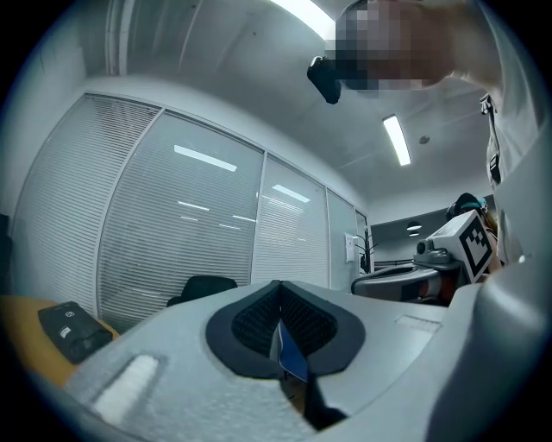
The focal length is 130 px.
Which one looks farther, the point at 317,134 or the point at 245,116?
the point at 317,134

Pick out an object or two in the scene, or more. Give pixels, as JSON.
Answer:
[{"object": "windows", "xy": [208, 234]}]

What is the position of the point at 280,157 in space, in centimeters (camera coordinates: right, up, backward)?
(4.1, 70.2, -138.8)

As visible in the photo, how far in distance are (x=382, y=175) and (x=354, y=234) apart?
1521 millimetres

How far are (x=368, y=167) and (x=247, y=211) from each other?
258.5 cm

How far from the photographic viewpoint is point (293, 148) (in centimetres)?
161.2

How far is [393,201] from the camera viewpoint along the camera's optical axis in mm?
2525

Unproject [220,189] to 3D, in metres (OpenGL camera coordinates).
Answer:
(-0.447, 0.238, -0.964)

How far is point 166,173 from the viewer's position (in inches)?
28.82

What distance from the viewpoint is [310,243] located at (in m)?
1.42

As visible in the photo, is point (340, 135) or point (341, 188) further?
point (341, 188)

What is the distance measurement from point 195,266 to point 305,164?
1.70 meters

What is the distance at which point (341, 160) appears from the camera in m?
2.15

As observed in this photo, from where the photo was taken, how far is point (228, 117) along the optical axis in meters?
1.10

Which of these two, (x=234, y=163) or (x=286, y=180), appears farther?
(x=286, y=180)

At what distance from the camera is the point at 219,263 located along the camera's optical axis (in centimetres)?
85.0

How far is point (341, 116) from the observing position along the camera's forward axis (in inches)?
58.96

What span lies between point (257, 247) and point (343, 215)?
166.5 cm
